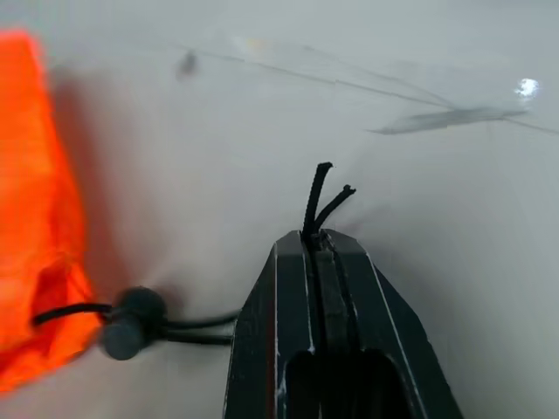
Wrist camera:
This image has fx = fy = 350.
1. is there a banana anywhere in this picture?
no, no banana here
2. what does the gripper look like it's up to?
gripping a cord
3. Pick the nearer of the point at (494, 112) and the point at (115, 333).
point at (115, 333)
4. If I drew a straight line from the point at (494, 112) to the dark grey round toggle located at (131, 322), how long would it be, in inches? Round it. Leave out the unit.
6
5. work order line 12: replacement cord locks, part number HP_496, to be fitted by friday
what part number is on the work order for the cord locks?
the part number for the cord locks is HP_496.
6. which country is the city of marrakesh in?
marrakesh is in morocco.
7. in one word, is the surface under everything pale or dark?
pale
